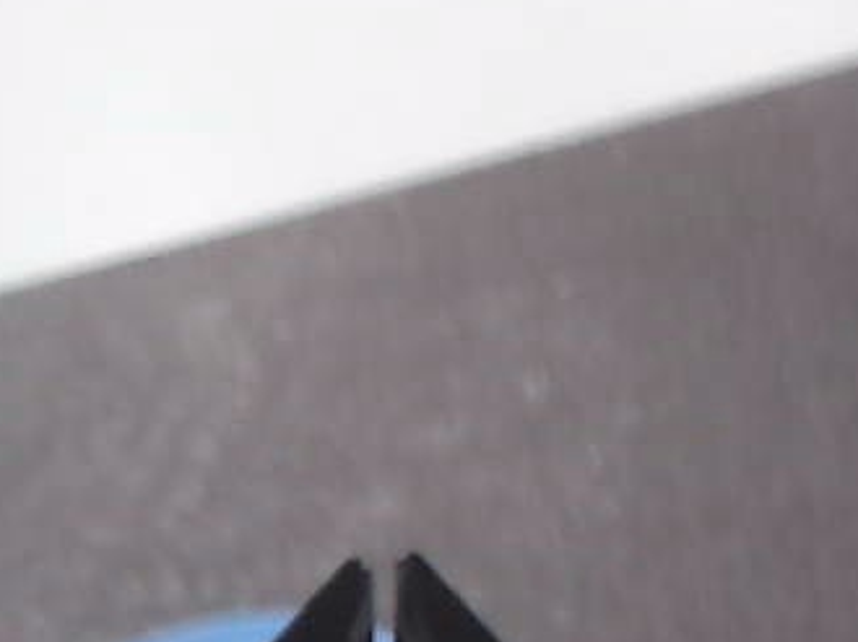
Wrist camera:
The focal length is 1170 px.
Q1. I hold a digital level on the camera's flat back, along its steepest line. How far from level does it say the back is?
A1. about 63 degrees

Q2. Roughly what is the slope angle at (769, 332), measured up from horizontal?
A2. about 0 degrees

